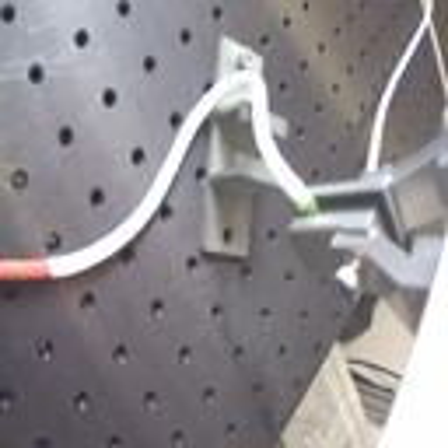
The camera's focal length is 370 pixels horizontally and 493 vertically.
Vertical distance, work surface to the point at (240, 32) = 0 centimeters
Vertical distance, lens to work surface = 16 centimeters
